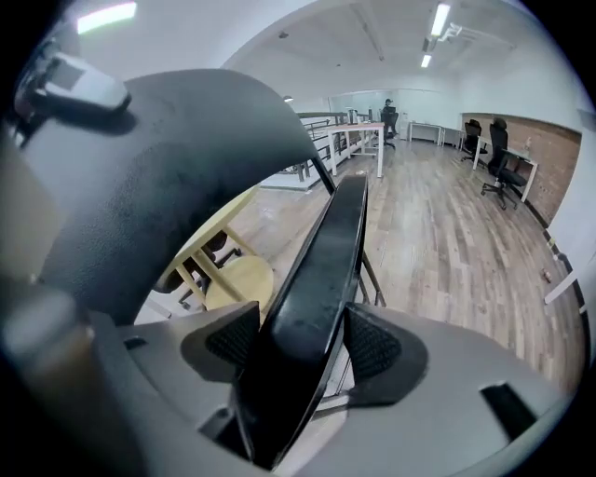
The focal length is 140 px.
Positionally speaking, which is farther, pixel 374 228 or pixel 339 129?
pixel 339 129

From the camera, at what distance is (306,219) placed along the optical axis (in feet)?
4.96

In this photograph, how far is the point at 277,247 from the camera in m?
1.29

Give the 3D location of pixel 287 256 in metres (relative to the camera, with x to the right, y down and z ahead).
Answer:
(-0.099, 0.171, 1.169)

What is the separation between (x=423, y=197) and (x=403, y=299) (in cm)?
138.7

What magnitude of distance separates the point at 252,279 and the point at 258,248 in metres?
0.66

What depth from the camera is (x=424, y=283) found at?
0.70 metres

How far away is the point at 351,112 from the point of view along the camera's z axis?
1630 millimetres

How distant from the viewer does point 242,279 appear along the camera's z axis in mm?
705

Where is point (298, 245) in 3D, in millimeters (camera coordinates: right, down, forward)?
(-6, 82, 1242)

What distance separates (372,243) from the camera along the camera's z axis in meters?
1.05

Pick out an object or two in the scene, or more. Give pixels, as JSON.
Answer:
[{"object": "panel", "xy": [326, 262]}, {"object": "dark backrest", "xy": [187, 169]}]

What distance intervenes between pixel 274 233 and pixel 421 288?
1.32 m

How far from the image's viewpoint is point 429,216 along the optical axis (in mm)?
1107

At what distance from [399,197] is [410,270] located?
1.07 m

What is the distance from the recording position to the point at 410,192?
1490mm

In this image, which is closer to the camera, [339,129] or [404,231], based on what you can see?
[404,231]

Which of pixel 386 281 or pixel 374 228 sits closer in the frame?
pixel 386 281
